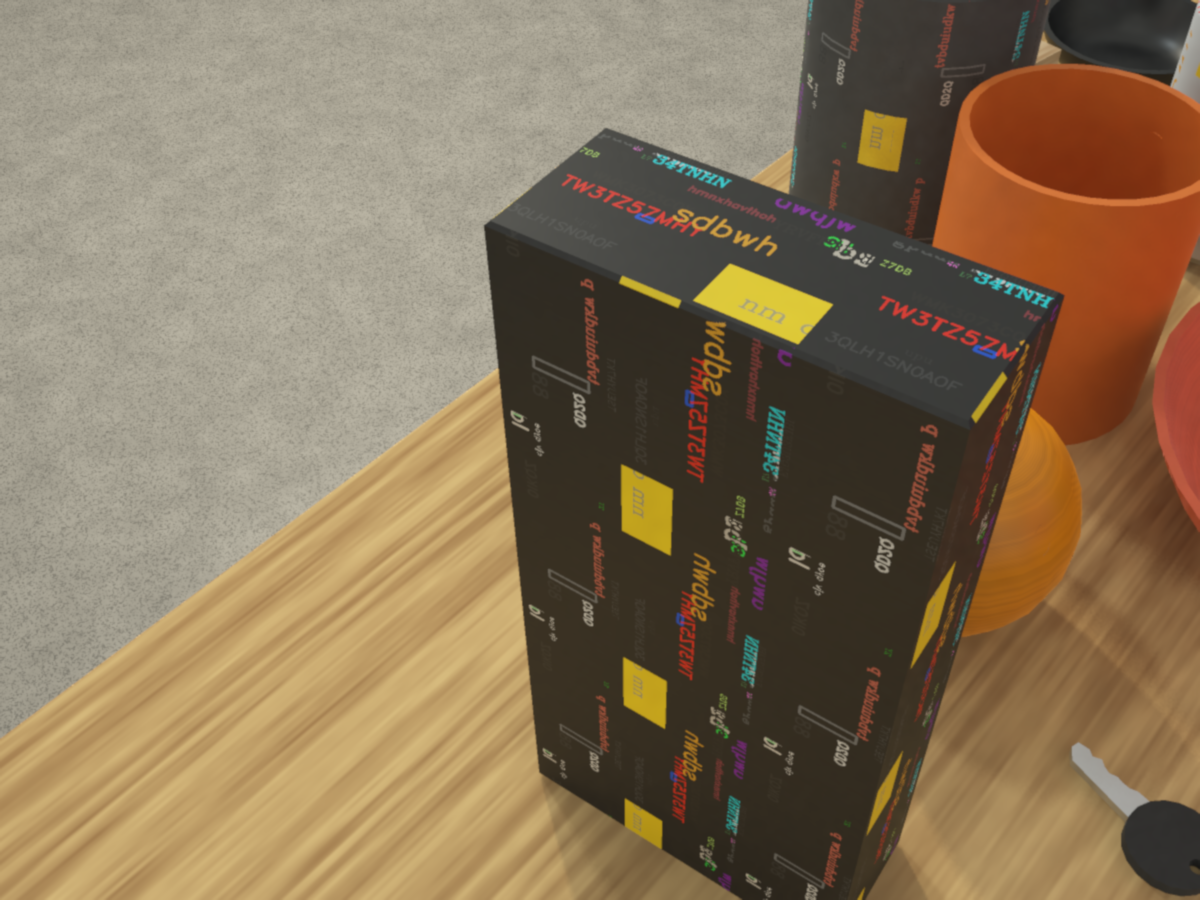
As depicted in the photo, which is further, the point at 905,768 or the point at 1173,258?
the point at 1173,258

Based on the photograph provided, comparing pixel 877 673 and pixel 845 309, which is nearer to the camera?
pixel 845 309

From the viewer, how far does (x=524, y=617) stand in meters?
0.29

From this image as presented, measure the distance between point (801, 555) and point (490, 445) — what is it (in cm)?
21.9

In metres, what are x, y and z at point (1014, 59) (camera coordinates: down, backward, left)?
(-0.127, -0.422, -0.134)

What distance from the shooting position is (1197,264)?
48.7 centimetres

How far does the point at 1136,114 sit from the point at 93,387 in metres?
1.60

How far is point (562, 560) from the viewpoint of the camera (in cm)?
26.8

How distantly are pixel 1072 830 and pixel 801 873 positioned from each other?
0.08 m

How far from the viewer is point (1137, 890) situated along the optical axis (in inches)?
12.50

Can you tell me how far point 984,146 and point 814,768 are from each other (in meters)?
0.24

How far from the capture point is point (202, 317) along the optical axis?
1.86 meters

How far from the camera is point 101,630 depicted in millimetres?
1478

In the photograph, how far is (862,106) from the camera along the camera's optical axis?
0.43 metres

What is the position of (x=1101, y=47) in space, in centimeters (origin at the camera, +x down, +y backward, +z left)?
(-18.2, -59.1, -22.7)

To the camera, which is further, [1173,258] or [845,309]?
[1173,258]

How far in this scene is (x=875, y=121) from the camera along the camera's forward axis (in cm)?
43.5

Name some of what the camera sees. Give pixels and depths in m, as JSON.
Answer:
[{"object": "key", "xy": [1148, 829], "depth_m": 0.325}, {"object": "mug", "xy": [1075, 235], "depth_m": 0.364}]
